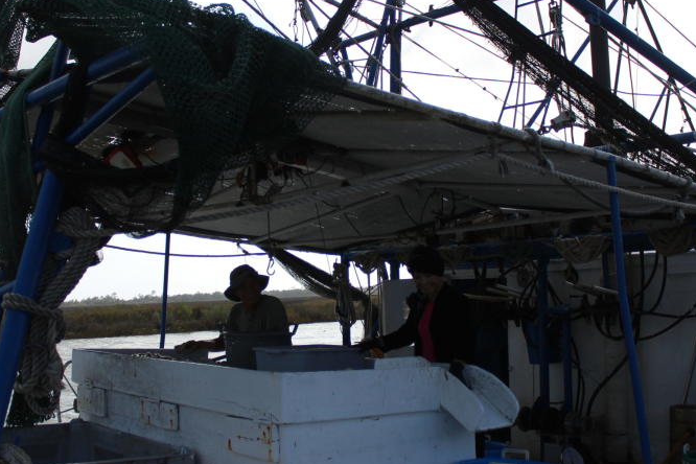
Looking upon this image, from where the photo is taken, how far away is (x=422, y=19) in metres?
6.54

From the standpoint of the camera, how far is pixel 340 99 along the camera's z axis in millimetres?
2743

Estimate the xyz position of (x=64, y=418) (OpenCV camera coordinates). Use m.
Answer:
(-4.85, 3.19, 13.03)

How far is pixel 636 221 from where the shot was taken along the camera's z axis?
5244 millimetres

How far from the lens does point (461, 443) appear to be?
3.31m

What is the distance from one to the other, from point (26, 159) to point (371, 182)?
1.60 m

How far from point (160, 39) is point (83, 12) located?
270 millimetres

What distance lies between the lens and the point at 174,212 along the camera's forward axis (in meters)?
2.47

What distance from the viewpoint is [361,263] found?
7354mm

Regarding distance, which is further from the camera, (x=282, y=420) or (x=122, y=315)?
(x=122, y=315)

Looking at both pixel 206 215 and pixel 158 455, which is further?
pixel 206 215

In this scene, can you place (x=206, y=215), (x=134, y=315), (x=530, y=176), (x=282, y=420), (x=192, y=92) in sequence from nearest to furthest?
1. (x=192, y=92)
2. (x=282, y=420)
3. (x=530, y=176)
4. (x=206, y=215)
5. (x=134, y=315)

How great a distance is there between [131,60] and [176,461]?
5.61ft

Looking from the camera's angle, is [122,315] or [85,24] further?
[122,315]

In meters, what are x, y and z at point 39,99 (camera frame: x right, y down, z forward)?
(-1.09, -0.47, 2.71)

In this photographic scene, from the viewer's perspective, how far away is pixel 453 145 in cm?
334

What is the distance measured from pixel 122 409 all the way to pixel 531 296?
4059mm

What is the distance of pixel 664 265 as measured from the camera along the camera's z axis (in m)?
6.18

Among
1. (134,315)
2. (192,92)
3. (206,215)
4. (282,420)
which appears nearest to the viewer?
(192,92)

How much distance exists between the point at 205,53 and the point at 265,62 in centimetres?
19

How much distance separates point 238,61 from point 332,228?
4.21m

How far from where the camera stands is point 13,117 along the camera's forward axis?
9.07ft

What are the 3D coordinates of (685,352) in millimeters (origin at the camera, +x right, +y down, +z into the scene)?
(2734, 979, 6175)
